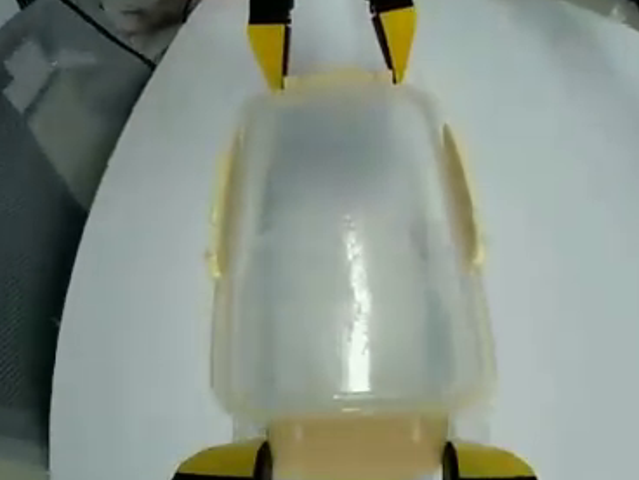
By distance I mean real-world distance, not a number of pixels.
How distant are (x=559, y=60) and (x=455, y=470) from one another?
19.57 inches

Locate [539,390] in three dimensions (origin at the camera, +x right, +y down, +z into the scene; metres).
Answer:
(0.138, 0.092, 0.187)

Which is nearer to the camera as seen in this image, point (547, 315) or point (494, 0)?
point (547, 315)

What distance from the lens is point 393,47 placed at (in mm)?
184

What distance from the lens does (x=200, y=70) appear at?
0.362 meters

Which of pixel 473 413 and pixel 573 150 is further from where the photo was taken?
pixel 573 150

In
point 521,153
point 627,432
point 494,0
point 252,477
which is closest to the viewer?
point 252,477

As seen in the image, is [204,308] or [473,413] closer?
[473,413]

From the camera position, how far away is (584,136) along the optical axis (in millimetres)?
292

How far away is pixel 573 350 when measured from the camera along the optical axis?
19.7cm

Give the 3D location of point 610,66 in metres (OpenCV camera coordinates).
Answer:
(0.416, -0.274, 0.372)

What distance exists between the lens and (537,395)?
0.186 m

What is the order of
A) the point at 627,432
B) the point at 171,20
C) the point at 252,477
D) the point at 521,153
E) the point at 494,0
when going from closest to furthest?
1. the point at 252,477
2. the point at 627,432
3. the point at 521,153
4. the point at 494,0
5. the point at 171,20

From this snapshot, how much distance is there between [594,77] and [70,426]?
26.00 inches

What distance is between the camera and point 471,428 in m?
0.181

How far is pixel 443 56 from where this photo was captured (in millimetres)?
352

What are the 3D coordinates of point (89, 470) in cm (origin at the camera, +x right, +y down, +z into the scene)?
(-16.2, 14.9, 17.8)

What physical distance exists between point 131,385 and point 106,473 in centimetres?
6.6

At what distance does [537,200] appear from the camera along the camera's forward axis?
0.255m

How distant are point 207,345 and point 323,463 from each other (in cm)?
12.8

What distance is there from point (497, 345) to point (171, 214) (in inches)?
9.82

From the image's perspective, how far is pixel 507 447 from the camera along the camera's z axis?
172 millimetres

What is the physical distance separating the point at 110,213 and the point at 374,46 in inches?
12.20
